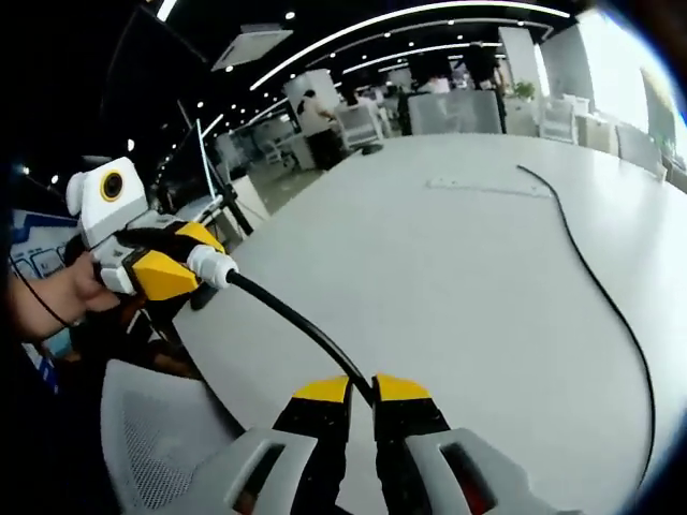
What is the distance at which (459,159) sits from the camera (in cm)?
58.3

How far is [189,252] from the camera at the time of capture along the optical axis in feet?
0.401

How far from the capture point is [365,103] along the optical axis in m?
2.199

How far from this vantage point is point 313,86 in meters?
3.790

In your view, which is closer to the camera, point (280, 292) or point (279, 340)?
point (279, 340)

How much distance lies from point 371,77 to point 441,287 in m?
3.789

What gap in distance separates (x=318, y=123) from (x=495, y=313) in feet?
11.483

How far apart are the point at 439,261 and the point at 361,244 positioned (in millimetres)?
148

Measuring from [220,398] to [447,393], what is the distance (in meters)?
0.292

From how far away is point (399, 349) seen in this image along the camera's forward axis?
236 mm

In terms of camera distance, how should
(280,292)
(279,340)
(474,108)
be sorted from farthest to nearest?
(474,108)
(280,292)
(279,340)

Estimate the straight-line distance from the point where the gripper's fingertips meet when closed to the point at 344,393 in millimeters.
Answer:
44

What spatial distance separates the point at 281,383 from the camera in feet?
0.794

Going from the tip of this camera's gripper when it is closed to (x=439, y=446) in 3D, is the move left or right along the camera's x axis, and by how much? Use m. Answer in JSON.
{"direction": "right", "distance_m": 0.020}

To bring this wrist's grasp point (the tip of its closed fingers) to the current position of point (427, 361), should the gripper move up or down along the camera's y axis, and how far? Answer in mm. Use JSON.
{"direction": "down", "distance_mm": 37}

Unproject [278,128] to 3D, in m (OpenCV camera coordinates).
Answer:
(-1.805, -3.312, 4.487)

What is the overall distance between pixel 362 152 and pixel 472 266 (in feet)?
2.575

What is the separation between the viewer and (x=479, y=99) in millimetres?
705

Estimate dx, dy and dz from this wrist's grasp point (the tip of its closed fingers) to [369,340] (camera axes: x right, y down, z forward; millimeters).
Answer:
(14, 25, 131)

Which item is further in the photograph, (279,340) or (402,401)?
(279,340)

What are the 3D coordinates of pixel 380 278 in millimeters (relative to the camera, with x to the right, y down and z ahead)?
(38, 17, 327)

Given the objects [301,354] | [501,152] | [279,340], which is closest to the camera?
[301,354]

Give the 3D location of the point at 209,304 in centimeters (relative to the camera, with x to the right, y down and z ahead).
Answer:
(-31.8, 8.3, 42.4)

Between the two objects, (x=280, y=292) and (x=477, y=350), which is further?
(x=280, y=292)

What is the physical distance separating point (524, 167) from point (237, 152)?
5.717m

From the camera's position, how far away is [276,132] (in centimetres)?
451.2

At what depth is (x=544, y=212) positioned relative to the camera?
307 mm
